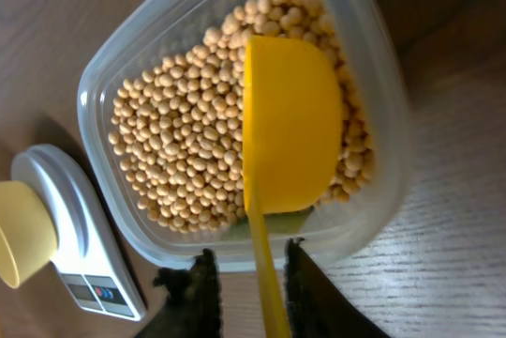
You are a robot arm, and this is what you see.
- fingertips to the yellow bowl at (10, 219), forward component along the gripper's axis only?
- 172 millimetres
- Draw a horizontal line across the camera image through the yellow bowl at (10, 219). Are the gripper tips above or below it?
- Below
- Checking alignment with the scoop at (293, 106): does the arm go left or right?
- Right
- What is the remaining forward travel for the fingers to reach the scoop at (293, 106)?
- 28 millimetres
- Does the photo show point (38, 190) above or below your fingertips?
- Above
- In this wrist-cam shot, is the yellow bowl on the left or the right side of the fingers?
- Left
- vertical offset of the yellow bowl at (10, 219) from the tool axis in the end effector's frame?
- Down by 96 millimetres
